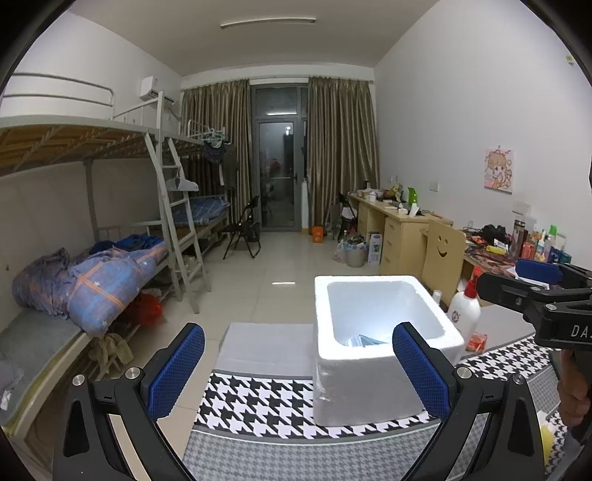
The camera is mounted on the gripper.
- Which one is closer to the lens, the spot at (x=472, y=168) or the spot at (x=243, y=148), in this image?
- The spot at (x=472, y=168).
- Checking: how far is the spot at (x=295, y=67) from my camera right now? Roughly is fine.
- Around 283 centimeters.
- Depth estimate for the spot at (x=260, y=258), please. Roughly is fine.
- Around 287 centimeters.
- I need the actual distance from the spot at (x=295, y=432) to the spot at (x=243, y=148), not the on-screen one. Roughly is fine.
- Around 374 centimeters.
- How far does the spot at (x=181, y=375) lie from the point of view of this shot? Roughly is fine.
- Around 8 centimeters.
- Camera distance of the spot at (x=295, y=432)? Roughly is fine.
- Around 25 centimeters.
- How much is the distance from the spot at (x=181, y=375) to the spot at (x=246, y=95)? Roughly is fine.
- Around 403 centimeters.
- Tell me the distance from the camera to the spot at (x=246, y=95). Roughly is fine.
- Around 297 centimeters.
